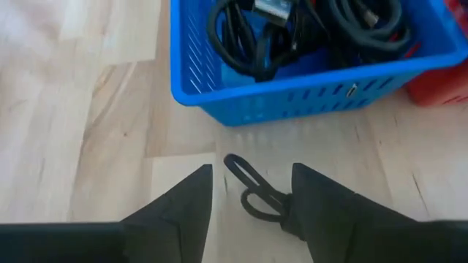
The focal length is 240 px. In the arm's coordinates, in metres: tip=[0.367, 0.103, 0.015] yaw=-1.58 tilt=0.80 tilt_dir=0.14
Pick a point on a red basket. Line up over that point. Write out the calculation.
Red basket: pixel (437, 88)
Where the gripper would land: (257, 185)
Error right in the picture: about 0.092 m
Error up in the picture: about 0.040 m
Picture right, in the arm's axes = (cos(yaw), sin(yaw)) = (cos(-1.58), sin(-1.58)) = (-0.009, -1.000)
Picture up, in the arm's axes = (-sin(yaw), cos(yaw)) = (1.000, -0.009)
Move = error right * picture right + error up * picture up = 0.092 * (-0.009, -1.000) + 0.040 * (1.000, -0.009) = (0.039, -0.092) m
New position = tip + move = (0.367, 0.103) + (0.039, -0.092) = (0.406, 0.011) m
Distance to move = sqrt(0.039^2 + (-0.092)^2) = 0.100 m
Lined up to begin with (within 0.02 m)? 0.100 >= 0.02, so no
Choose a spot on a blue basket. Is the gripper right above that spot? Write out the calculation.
Blue basket: pixel (308, 90)
Where the gripper would land: (257, 185)
Error right in the picture: about 0.026 m
Error up in the picture: about 0.031 m
Picture right, in the arm's axes = (cos(yaw), sin(yaw)) = (cos(-1.58), sin(-1.58)) = (-0.009, -1.000)
Picture up, in the arm's axes = (-sin(yaw), cos(yaw)) = (1.000, -0.009)
Move = error right * picture right + error up * picture up = 0.026 * (-0.009, -1.000) + 0.031 * (1.000, -0.009) = (0.031, -0.026) m
New position = tip + move = (0.367, 0.103) + (0.031, -0.026) = (0.398, 0.077) m
Distance to move = sqrt(0.031^2 + (-0.026)^2) = 0.040 m
Lined up (within 0.02 m)? 0.040 >= 0.02, so no
